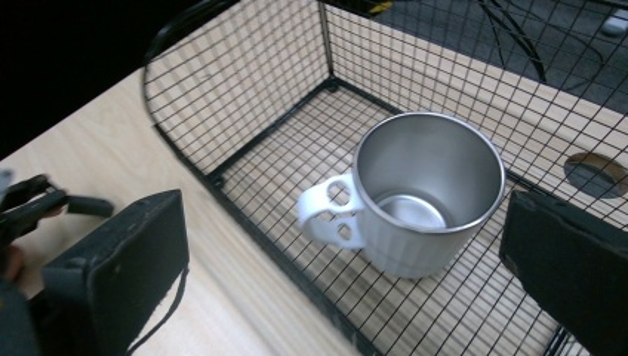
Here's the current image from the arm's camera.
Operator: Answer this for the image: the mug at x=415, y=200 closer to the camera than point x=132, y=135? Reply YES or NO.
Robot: YES
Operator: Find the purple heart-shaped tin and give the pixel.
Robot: I don't see the purple heart-shaped tin anywhere in the frame.
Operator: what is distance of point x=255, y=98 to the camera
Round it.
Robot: Close to 40 cm.
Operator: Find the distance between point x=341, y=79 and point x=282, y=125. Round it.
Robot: That's roughly 9 cm.
